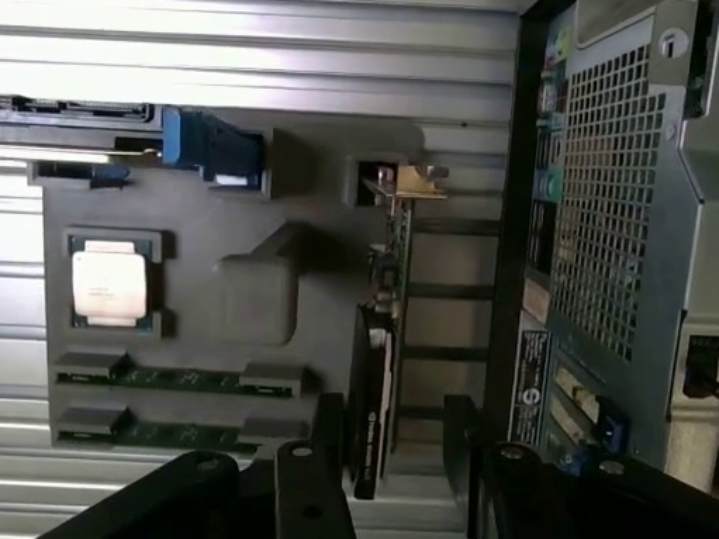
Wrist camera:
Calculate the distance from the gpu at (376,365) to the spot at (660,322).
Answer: 4.9 inches.
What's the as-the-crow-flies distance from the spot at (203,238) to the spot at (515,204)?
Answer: 7.1 inches.
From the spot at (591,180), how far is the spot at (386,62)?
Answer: 5.6 inches.
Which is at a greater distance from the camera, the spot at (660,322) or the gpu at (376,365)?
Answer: The gpu at (376,365).
